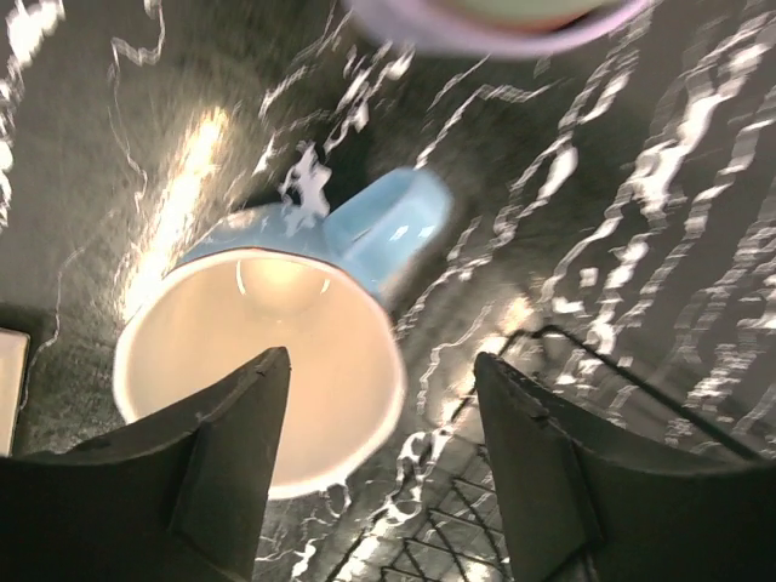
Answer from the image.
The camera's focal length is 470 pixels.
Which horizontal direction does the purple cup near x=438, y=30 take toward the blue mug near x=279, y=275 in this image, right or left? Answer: left
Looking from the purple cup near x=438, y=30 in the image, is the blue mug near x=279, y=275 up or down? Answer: down
